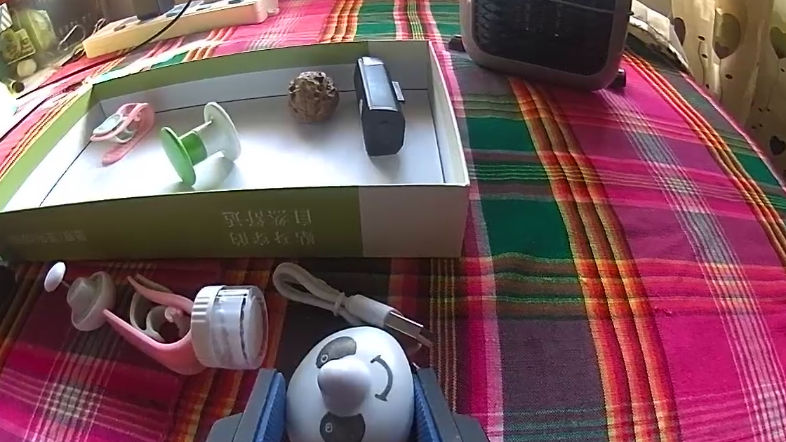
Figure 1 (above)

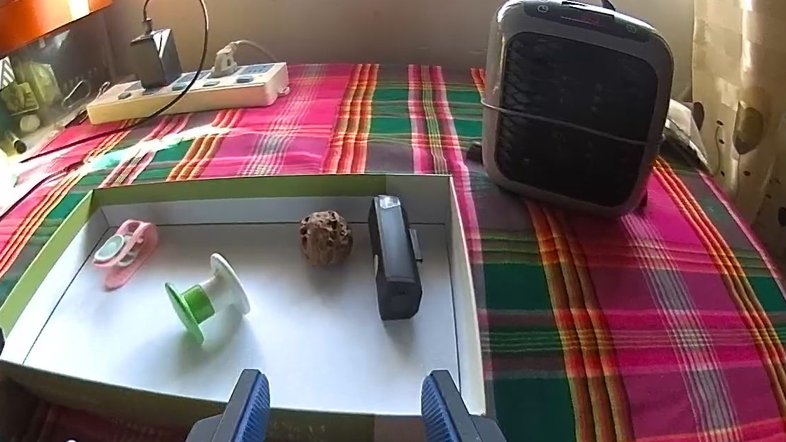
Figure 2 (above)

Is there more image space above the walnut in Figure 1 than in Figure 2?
no

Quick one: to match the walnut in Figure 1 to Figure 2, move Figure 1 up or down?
down

